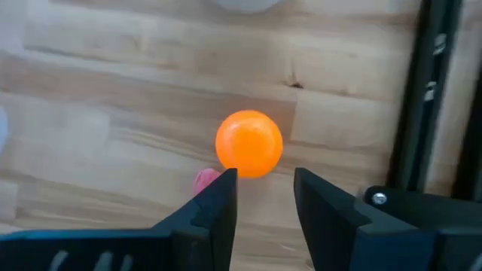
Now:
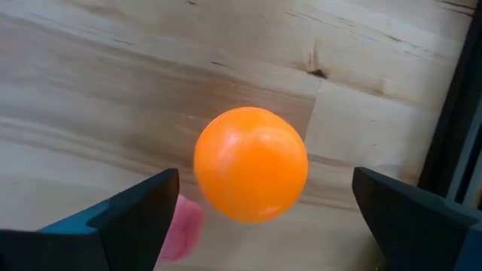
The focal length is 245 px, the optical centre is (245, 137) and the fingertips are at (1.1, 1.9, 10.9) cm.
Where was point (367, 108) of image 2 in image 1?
[337, 106]
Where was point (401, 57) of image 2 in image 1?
[359, 67]
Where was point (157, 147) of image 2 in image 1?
[202, 141]
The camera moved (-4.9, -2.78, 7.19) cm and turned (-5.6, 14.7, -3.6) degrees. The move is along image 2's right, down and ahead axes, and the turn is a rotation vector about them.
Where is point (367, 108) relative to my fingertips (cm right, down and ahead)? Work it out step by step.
Same point in image 1: (337, 106)
Lens distortion: small
Without the rotation = (337, 106) rotated by (5.6, -14.7, 3.6) degrees = (273, 88)
Parallax in x = 273 - 367 = -94 px
Pixels from centre = 273 - 245 = 28 px
Depth = (focal length * move right - pixels from centre * move ahead) / parallax = (245 * (-4.9) - 28 * 7.19) / (-94) = (-1200.5 - 201.32) / (-94) = -1401.82 / (-94) = 14.9 cm
Right of the camera = (x - centre x) * depth / focal length = (367 - 245) * 14.9 / 245 = 7.4 cm
Down from the camera = (y - centre y) * depth / focal length = (108 - 137) * 14.9 / 245 = -1.8 cm
From the fingertips = (right, down, depth) - fingertips = (7.4, -1.8, 14.9) - (1.1, 1.9, 10.9) = (6.3, -3.7, 4.0) cm
Between the fingers? no
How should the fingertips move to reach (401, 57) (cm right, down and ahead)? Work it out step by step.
Same point in image 1: (359, 67)
Lens distortion: small
Without the rotation = (359, 67) rotated by (5.6, -14.7, 3.6) degrees = (296, 52)
Parallax in x = 296 - 401 = -105 px
Pixels from centre = 296 - 245 = 51 px
Depth = (focal length * move right - pixels from centre * move ahead) / parallax = (245 * (-4.9) - 51 * 7.19) / (-105) = (-1200.5 - 366.69) / (-105) = -1567.19 / (-105) = 14.9 cm
Right of the camera = (x - centre x) * depth / focal length = (401 - 245) * 14.9 / 245 = 9.5 cm
Down from the camera = (y - centre y) * depth / focal length = (57 - 137) * 14.9 / 245 = -4.9 cm
From the fingertips = (right, down, depth) - fingertips = (9.5, -4.9, 14.9) - (1.1, 1.9, 10.9) = (8.4, -6.8, 4.0) cm
Between the fingers? no
